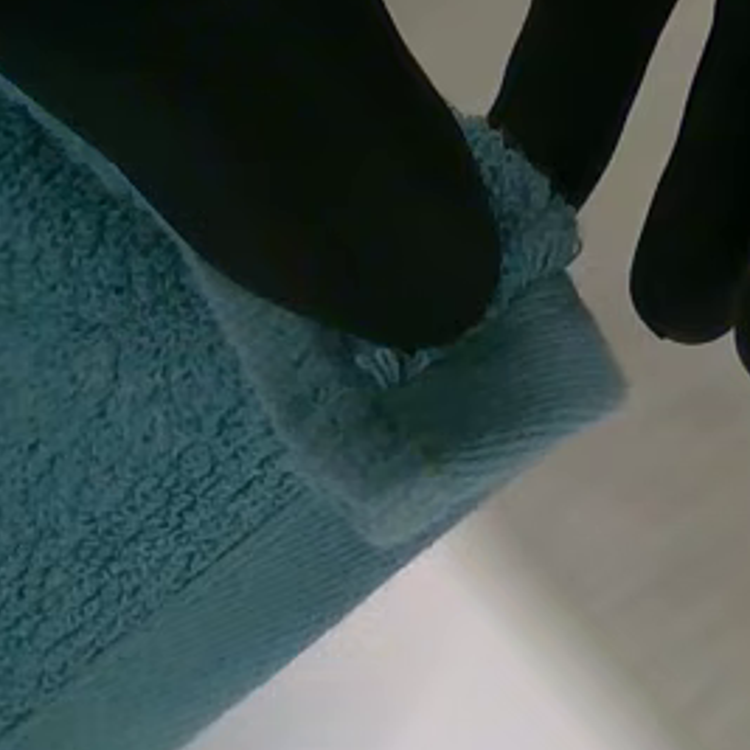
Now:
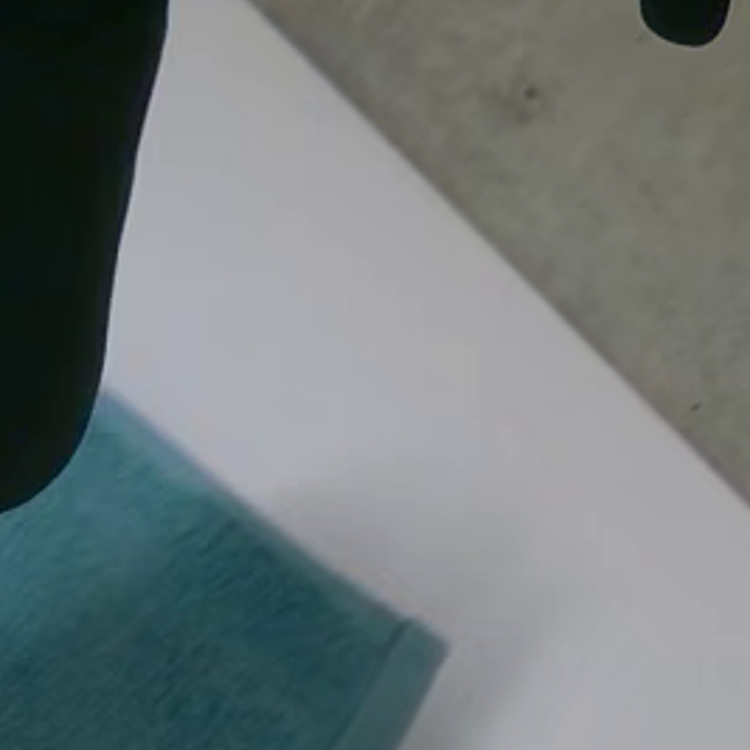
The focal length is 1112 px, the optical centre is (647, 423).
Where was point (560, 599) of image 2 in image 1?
out of view
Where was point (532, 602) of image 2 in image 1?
out of view
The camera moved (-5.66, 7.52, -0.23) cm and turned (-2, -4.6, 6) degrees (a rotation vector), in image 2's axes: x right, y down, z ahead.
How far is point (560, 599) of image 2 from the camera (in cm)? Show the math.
Same point in image 1: out of view, so can't triangulate
Depth ≈ 42.8 cm
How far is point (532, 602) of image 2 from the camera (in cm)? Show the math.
Same point in image 1: out of view, so can't triangulate
Depth ≈ 41.2 cm
